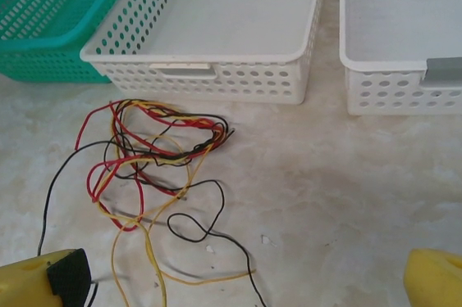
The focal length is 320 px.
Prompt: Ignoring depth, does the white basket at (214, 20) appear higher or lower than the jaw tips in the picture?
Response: higher

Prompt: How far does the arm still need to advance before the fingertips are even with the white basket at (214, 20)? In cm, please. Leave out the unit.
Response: 43.1

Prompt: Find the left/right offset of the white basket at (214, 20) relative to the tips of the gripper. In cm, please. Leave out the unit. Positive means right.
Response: -4.3

